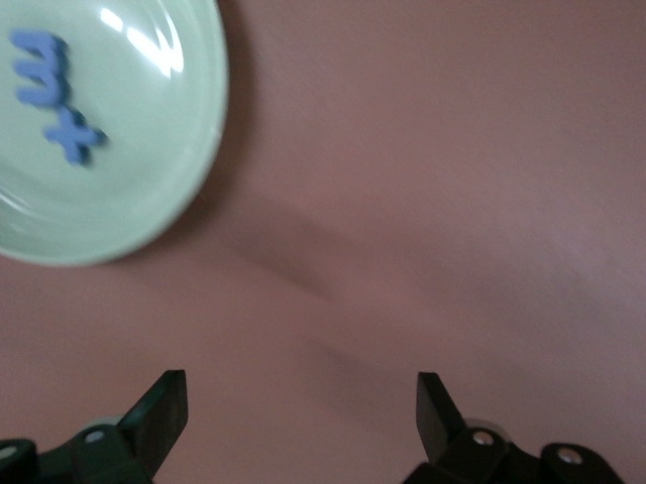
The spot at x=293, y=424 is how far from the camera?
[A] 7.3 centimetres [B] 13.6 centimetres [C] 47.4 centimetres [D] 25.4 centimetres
[D] 25.4 centimetres
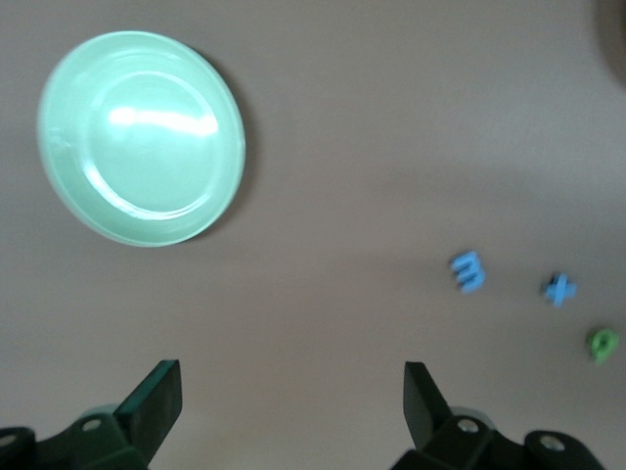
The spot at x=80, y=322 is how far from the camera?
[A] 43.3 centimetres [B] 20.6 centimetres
[A] 43.3 centimetres
